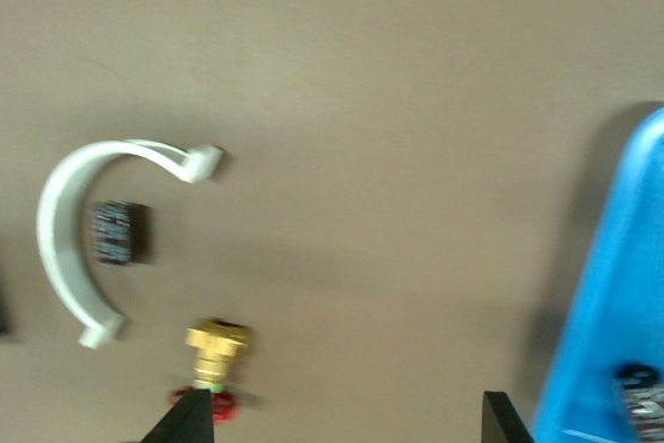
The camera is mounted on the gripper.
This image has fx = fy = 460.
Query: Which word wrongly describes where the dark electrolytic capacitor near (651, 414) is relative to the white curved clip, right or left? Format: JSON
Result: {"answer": "left"}
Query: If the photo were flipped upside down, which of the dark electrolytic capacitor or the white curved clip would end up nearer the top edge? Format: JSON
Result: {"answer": "the dark electrolytic capacitor"}
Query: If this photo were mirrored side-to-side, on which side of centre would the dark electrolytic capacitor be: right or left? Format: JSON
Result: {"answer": "left"}
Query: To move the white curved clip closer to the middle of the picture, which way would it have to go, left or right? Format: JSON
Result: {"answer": "right"}
